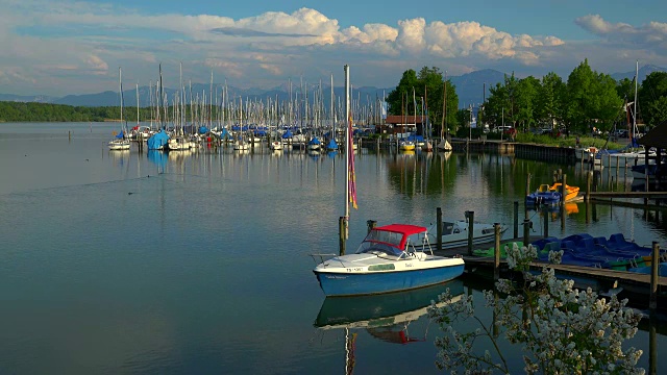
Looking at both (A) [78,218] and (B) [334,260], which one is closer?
(B) [334,260]

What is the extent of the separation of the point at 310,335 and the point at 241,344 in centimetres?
244

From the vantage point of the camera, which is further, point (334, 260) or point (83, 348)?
point (334, 260)

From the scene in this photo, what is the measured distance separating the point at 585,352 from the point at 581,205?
4640 centimetres

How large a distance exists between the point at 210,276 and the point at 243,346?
31.4 ft

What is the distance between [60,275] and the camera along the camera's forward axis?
3281cm

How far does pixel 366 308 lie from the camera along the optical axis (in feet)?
88.8

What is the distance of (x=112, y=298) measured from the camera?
2873cm

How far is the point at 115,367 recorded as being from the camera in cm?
2134

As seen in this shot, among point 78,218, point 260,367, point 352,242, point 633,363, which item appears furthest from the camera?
point 78,218

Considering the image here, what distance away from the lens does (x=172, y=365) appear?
2164cm

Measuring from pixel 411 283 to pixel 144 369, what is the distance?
37.4 feet

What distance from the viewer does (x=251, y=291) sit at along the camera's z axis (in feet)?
98.0

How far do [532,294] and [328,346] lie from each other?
12.6m

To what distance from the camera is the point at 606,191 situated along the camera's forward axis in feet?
205

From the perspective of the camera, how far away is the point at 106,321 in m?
25.8

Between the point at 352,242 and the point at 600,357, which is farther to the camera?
the point at 352,242

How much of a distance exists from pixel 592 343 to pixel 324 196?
166ft

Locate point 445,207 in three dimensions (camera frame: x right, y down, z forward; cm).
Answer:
(847, 154, 5353)

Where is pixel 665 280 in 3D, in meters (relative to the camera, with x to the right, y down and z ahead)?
(11.75, 3.30, 25.06)

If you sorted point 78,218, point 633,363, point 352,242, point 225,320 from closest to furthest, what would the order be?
point 633,363 → point 225,320 → point 352,242 → point 78,218

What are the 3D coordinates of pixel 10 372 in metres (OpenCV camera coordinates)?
(-9.60, 5.51, 21.08)

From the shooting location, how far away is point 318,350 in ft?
76.0
